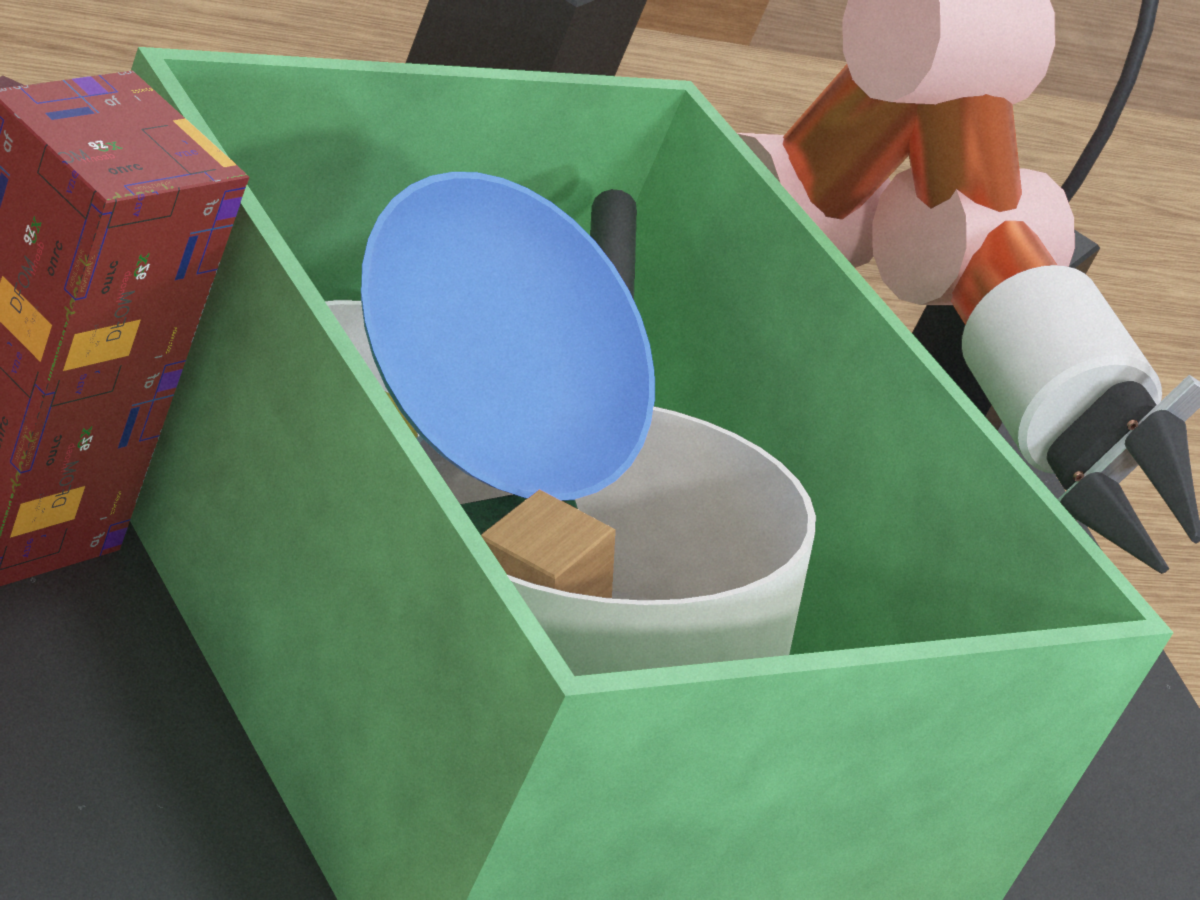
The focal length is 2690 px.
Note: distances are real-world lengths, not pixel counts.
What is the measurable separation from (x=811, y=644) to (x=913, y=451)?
11.6 cm

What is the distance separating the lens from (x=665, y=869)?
3.334ft

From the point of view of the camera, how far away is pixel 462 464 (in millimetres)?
1068

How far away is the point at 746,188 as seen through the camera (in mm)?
1283

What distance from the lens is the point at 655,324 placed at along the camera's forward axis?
1345mm

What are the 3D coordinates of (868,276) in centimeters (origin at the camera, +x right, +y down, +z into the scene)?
(16.1, -10.4, 161.6)

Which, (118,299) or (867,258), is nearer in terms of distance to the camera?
(118,299)

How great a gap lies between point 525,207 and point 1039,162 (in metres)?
0.772

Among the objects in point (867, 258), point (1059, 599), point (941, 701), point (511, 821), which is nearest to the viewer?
point (511, 821)

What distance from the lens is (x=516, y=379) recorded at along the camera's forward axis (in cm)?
114.1

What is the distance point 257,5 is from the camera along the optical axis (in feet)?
5.262

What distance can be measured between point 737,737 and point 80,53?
686 millimetres

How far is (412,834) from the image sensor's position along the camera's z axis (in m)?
0.992

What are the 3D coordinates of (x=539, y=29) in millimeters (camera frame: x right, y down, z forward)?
(-33, -229, 1468)

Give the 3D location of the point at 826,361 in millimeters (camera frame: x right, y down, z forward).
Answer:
(104, -41, 1240)

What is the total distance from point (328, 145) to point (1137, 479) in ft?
1.814

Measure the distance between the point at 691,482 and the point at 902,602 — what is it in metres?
0.117

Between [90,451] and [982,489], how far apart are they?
14.89 inches

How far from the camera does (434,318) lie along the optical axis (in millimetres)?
1125

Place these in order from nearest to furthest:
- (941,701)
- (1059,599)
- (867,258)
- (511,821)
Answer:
(511,821) → (941,701) → (1059,599) → (867,258)

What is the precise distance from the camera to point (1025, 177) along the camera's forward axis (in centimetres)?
132.8

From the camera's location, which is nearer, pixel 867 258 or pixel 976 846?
pixel 976 846
